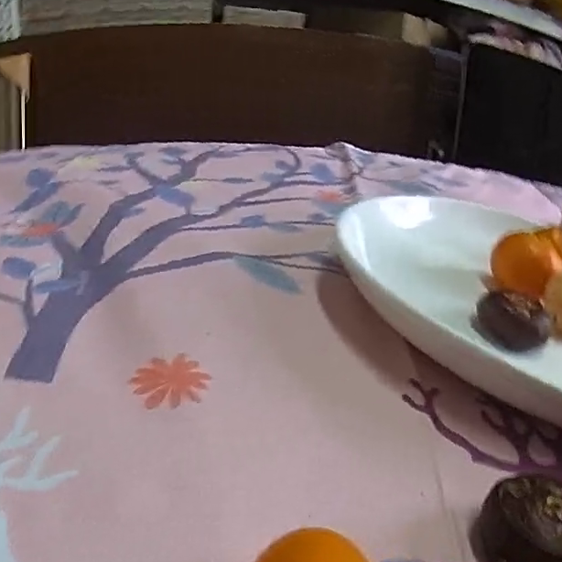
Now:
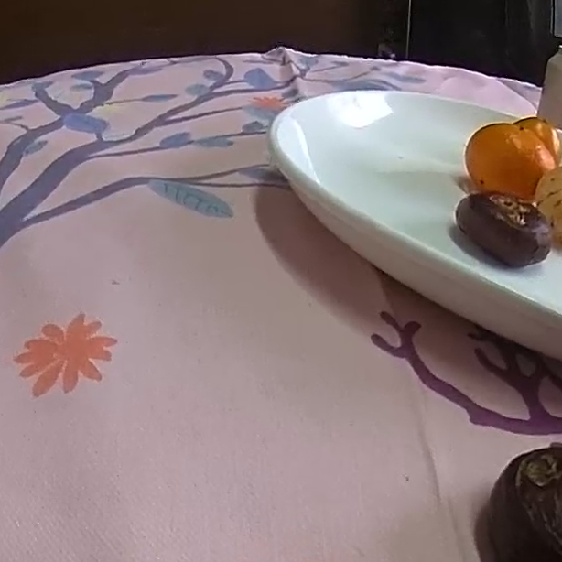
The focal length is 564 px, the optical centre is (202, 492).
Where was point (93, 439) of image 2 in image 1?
[193, 444]
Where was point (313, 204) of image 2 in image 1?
[364, 289]
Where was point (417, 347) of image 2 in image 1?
[436, 406]
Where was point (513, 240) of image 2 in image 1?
[519, 330]
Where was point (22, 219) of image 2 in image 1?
[126, 271]
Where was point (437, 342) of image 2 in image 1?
[452, 404]
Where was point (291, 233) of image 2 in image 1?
[345, 312]
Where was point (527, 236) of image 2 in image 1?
[531, 327]
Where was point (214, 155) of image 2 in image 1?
[285, 238]
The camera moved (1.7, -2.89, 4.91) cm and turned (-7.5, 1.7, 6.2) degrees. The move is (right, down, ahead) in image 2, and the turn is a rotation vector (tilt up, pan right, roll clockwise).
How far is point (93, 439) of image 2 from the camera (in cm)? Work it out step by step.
Same point in image 1: (193, 444)
Lens distortion: small
Without the rotation = (193, 444) rotated by (7.5, -1.7, -6.2) degrees = (167, 371)
Disparity in x = 167 − 93 = 74 px
Pixels from centre = 167 − 202 = -35 px
Depth = (focal length × move right − pixels from centre × move ahead) / disparity = (564 × 1.7 − (-35) × 4.91) / 74 = (958.8 − (-171.85)) / 74 = 1130.65 / 74 = 15.3 cm
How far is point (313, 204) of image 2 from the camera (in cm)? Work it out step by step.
Same point in image 1: (364, 289)
Lens distortion: too large to triangulate
Depth ≈ 17.4 cm
